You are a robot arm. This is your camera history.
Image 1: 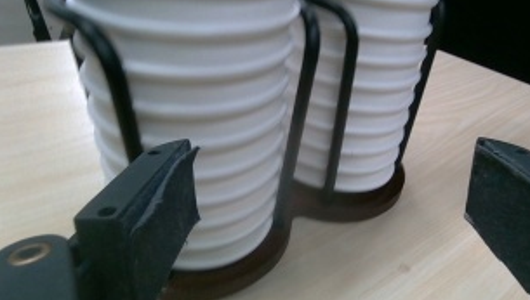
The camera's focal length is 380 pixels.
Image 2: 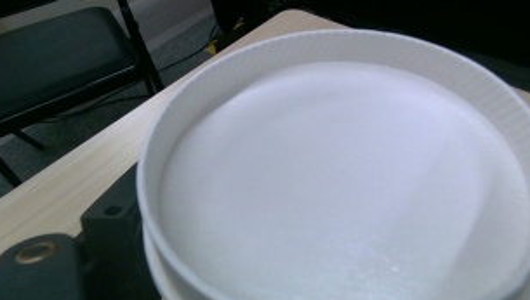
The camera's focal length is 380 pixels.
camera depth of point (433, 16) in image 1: 21.4 centimetres
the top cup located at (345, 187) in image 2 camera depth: 8.2 centimetres
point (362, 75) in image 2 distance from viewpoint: 10.9 centimetres
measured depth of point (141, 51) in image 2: 102.7 centimetres
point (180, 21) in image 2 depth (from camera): 180.9 centimetres
